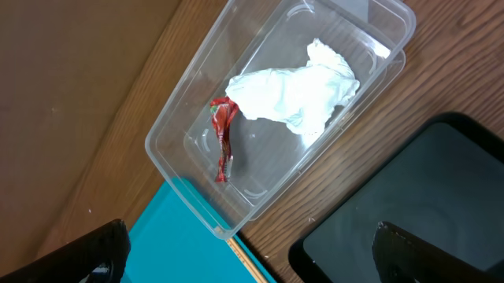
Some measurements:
Prompt: Camera's-eye view: which sideways move, left or right, would risk hitting the white tissue?
Response: right

Prompt: If the gripper's lateral error is its position minus the red wrapper's, with rightward positive in the camera view, is that error positive or negative?
Response: positive

